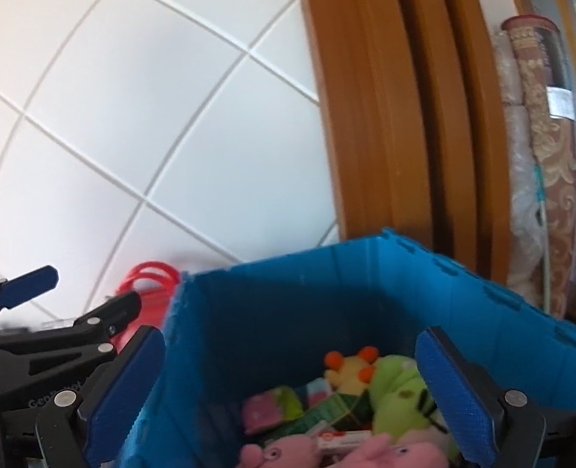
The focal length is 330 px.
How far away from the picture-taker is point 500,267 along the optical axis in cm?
78.1

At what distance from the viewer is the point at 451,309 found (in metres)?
0.408

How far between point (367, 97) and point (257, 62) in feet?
0.882

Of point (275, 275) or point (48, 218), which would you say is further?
point (48, 218)

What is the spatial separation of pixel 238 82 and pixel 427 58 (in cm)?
44.1

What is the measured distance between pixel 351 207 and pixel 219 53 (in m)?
0.469

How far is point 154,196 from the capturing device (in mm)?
718

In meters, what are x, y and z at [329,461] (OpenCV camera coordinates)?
(0.050, 0.282, 0.335)

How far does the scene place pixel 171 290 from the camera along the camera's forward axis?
0.647 metres

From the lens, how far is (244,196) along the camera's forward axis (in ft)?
2.498

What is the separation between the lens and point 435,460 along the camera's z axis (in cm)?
24.4

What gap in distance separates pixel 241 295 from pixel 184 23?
0.635 metres

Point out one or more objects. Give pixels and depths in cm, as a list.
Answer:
- crate (276, 314): 61.4 cm

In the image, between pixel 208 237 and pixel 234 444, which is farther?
pixel 208 237

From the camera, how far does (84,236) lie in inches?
27.50

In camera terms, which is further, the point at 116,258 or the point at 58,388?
the point at 116,258

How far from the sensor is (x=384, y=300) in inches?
24.67

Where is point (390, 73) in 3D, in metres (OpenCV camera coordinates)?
(0.216, -0.339, 0.615)
